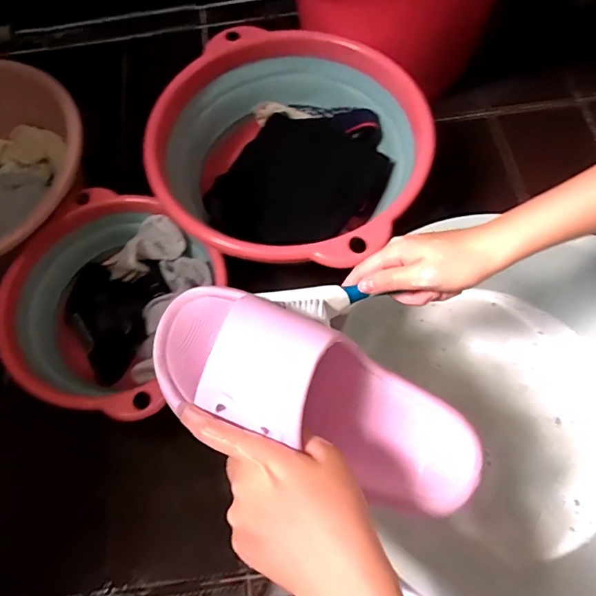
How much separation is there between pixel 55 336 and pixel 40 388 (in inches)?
4.27

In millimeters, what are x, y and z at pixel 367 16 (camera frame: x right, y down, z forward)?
(95, -385, 617)

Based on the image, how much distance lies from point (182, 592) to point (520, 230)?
1.679 feet

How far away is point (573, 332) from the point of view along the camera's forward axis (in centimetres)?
56.4

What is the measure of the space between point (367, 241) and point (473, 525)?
33.8 cm

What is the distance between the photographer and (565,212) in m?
0.316

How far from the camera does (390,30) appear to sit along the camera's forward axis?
25.16 inches

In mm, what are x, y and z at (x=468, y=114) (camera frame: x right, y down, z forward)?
(288, -310, 761)

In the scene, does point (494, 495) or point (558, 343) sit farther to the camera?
point (558, 343)

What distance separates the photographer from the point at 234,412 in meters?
0.290

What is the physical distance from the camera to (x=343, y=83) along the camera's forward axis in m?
0.665

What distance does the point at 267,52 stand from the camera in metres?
0.645

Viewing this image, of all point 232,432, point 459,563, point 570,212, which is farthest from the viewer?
point 459,563

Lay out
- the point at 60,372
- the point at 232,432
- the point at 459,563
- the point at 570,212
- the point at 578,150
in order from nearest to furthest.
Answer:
1. the point at 232,432
2. the point at 570,212
3. the point at 459,563
4. the point at 60,372
5. the point at 578,150

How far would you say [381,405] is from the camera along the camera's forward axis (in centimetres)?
33.6

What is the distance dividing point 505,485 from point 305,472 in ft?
1.181

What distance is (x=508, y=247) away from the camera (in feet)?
1.078

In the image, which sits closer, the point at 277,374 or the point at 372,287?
the point at 277,374

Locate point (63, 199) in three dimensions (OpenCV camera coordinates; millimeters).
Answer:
(-297, -125, 572)

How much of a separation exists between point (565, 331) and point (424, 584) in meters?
0.361

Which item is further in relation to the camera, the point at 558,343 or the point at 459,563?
the point at 558,343

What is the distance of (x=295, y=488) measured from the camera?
0.256m

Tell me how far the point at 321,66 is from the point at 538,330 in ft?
1.555
